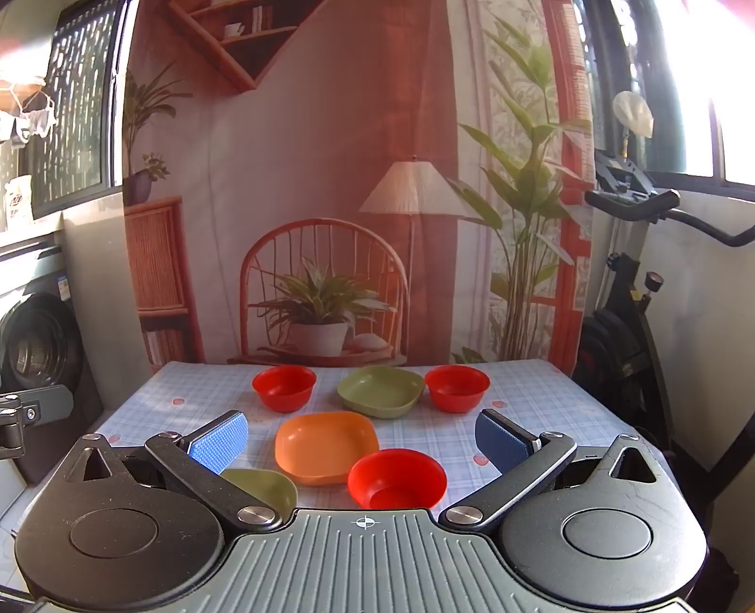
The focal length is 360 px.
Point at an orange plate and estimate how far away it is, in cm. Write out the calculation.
Location: (318, 448)
Edge pixels: (274, 452), (378, 444)
Apparent span = sqrt((378 - 274)**2 + (452 - 444)**2) = 104 px
Actual span ~ 15.3 cm
Distance from the camera = focal length * actual span / apparent span = 360 * 15.3 / 104 = 53.0 cm
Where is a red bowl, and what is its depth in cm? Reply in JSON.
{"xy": [389, 477], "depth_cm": 44.2}
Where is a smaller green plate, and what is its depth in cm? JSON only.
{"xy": [386, 392], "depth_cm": 68.2}
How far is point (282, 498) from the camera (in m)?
0.411
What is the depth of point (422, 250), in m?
0.816
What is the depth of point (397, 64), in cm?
65.0
